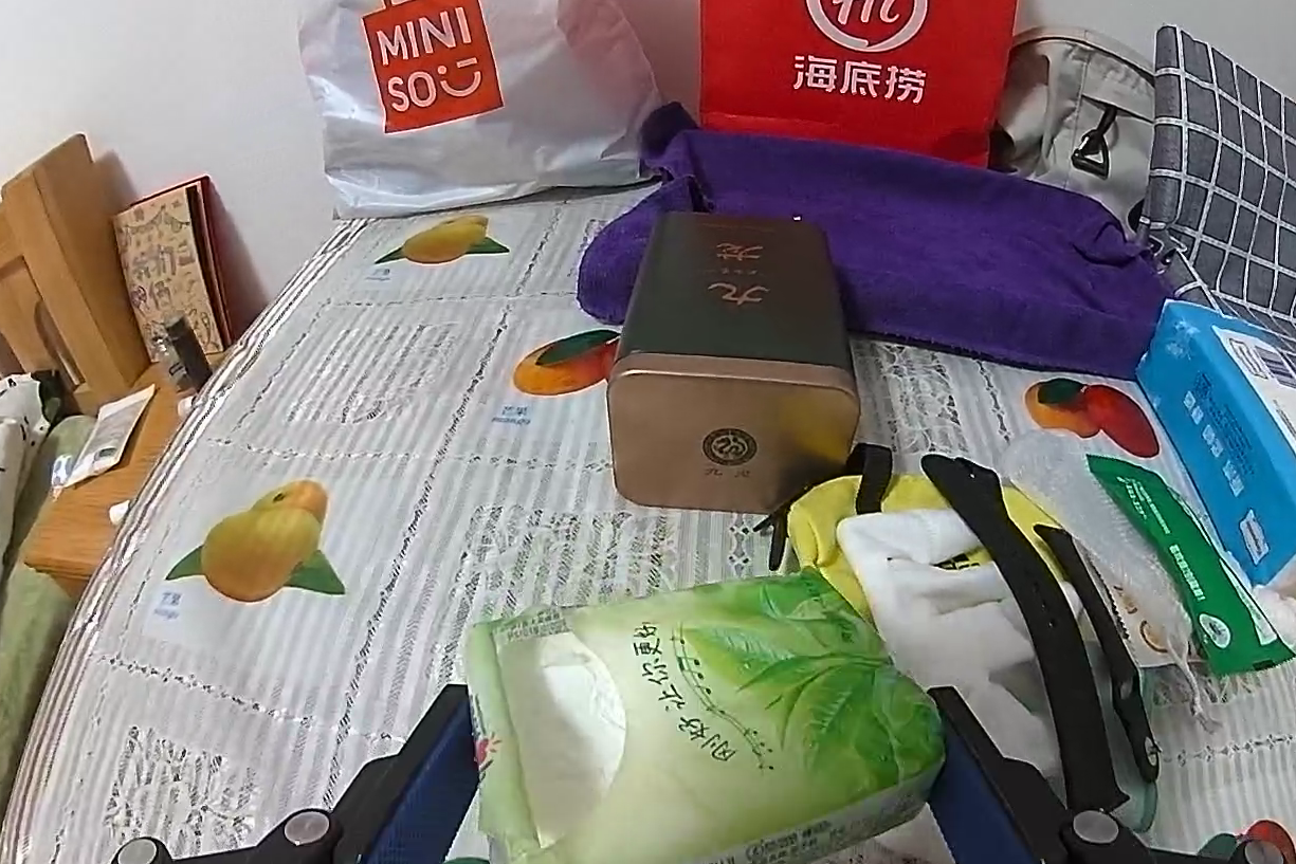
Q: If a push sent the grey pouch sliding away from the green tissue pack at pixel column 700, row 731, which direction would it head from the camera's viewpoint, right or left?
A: Right.
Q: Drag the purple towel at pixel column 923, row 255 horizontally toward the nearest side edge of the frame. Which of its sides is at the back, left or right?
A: Left.
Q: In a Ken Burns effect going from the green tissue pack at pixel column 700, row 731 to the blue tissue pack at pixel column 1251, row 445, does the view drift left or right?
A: Right.
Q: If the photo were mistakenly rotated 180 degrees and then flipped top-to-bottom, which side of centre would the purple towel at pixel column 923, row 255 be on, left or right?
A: Left.
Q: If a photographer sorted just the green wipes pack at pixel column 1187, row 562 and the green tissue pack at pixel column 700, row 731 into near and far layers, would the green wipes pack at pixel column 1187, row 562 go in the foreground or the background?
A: The background.
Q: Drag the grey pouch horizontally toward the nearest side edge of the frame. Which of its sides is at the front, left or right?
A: Right.
